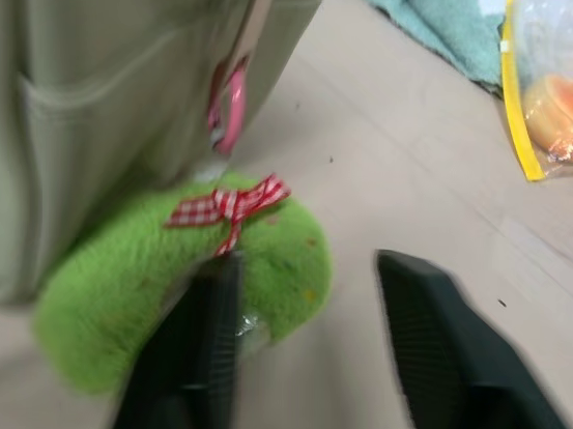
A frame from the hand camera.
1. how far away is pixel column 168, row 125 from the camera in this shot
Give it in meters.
Estimated at 0.110 m.
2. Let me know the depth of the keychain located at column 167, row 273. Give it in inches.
Looks like 3.8 in.
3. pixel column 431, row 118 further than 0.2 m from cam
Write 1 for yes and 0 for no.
1
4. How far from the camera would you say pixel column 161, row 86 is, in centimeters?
9.3 cm.
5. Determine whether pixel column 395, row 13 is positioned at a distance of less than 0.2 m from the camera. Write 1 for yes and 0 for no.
0
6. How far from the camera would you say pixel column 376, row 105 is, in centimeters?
It's 26.8 cm away.
